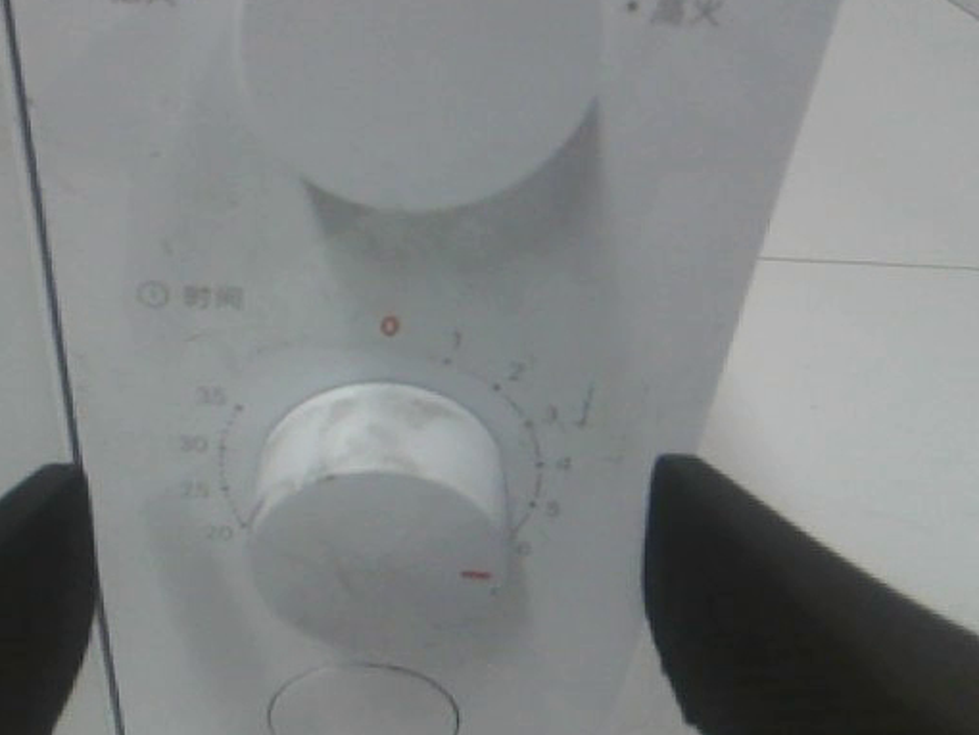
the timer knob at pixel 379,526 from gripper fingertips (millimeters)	6
